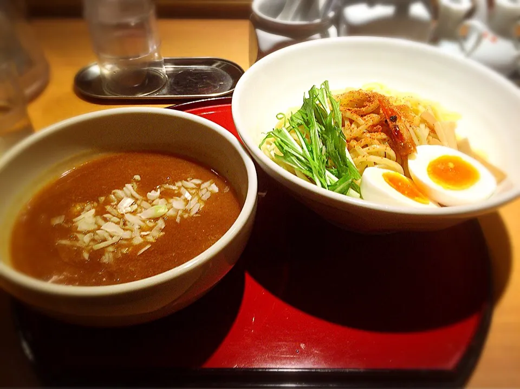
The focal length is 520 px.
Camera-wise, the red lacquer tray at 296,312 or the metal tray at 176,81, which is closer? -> The red lacquer tray.
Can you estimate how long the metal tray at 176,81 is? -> 17.5cm.
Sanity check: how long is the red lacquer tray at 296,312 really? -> 29.8cm.
